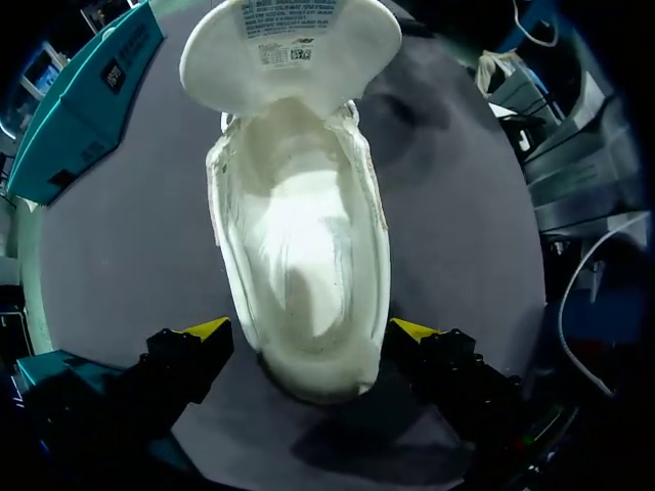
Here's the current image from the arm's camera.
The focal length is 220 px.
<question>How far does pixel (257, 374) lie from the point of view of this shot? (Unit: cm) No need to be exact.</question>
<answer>17 cm.</answer>
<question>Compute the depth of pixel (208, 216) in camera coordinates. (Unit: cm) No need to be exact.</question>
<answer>19 cm.</answer>
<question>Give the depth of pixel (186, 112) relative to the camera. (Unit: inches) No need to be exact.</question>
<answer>8 in.</answer>
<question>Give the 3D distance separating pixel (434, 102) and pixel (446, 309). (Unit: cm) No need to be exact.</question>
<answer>27 cm.</answer>
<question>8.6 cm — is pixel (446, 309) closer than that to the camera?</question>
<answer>No.</answer>
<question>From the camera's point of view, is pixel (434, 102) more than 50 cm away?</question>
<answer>No.</answer>
